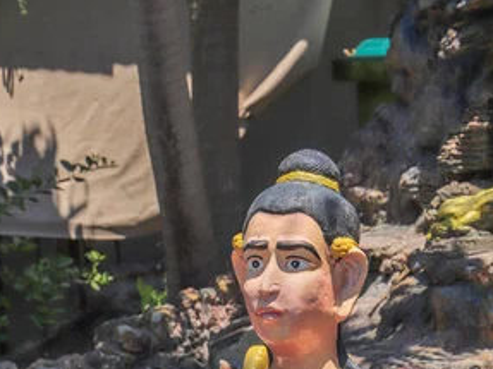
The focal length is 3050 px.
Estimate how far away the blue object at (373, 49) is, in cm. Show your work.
Opposite edges: (352, 50), (389, 48)
Actual size ≈ 26.1 cm
Apparent size = √((389 − 352)² + (50 − 48)²) = 37 px
Distance from the camera = focal length × actual size / apparent size = 3050 × 26.1 / 37 = 2151.5 cm
